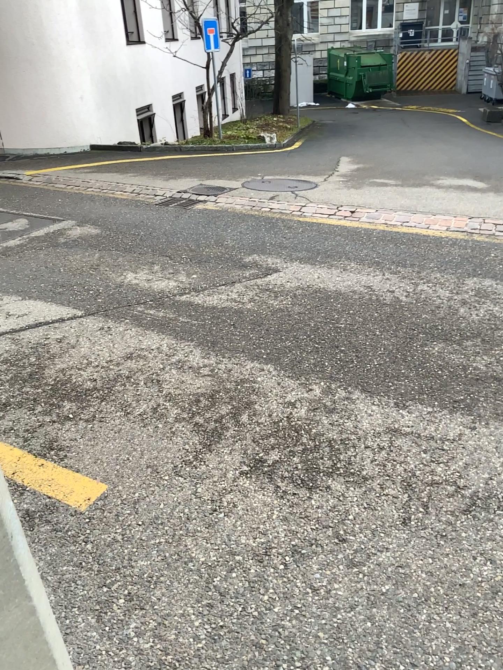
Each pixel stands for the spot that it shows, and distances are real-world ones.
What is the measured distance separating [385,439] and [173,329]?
1.57m

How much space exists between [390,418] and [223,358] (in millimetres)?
1012

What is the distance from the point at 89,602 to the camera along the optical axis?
1774mm

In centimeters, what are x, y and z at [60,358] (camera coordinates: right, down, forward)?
(-109, 18, 321)

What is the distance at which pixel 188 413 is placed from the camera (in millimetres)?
2705

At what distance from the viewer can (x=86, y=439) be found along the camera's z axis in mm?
2531

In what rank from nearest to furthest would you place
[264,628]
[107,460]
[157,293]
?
[264,628]
[107,460]
[157,293]

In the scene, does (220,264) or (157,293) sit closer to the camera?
(157,293)

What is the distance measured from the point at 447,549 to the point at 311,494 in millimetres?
529

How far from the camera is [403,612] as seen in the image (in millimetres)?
1740

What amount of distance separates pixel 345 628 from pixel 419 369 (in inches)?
64.3

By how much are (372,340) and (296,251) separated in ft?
5.38

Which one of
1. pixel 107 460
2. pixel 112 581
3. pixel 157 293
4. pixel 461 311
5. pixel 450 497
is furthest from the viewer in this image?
pixel 157 293

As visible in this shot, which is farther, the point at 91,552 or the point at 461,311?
the point at 461,311

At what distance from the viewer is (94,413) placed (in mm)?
2715

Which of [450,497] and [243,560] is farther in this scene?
[450,497]

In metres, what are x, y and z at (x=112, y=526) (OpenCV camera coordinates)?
(-0.51, 0.74, 2.07)

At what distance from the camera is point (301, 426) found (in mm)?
2598

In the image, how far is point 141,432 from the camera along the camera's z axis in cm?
258

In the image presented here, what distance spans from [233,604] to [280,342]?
1.77m

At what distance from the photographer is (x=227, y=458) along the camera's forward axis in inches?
94.9

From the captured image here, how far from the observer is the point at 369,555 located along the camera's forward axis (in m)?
1.94

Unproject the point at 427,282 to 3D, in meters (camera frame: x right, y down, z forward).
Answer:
(1.31, -0.33, 4.12)
